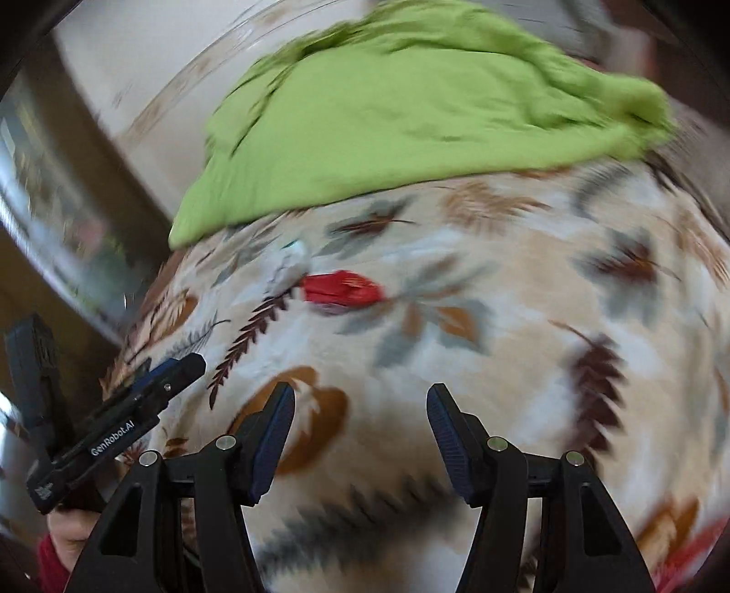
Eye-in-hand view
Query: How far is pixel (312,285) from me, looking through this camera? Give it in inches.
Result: approximately 12 inches
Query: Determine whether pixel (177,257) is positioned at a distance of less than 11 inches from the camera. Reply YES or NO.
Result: NO
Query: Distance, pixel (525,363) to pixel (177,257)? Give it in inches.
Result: approximately 31 inches
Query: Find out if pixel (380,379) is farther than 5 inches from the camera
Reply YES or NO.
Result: YES
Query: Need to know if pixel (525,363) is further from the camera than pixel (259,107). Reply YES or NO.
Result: NO
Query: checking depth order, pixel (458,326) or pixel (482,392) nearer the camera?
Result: pixel (482,392)
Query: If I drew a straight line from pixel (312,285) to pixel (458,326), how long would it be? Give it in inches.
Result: approximately 6 inches
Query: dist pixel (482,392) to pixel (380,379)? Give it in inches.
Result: approximately 3 inches
